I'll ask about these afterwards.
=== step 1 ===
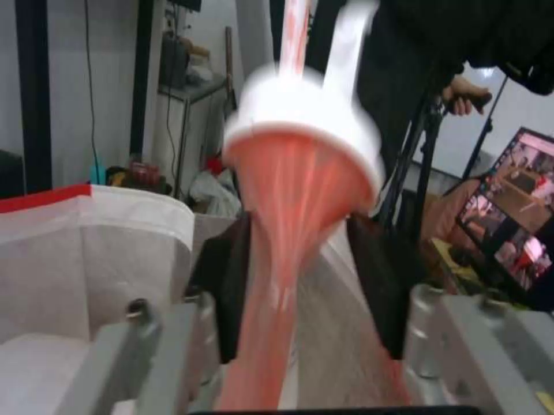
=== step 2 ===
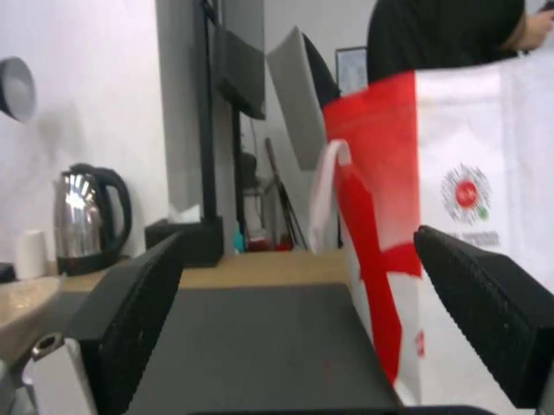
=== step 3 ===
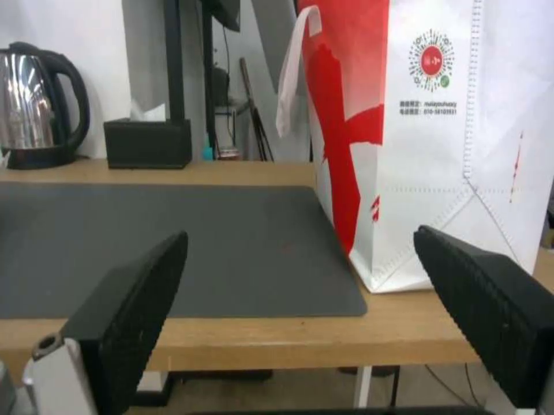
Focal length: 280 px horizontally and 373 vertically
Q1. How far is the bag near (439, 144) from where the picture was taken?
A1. 0.9 feet.

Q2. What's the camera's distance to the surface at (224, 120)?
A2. 6.6 feet.

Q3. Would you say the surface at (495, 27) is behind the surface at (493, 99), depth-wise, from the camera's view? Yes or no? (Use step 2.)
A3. Yes.

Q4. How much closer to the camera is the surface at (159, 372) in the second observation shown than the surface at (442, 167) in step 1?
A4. 8.2 feet.

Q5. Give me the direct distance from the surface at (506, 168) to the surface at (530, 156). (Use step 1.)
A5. 0.3 feet.

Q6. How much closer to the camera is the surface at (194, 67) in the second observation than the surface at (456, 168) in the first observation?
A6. 6.0 feet.

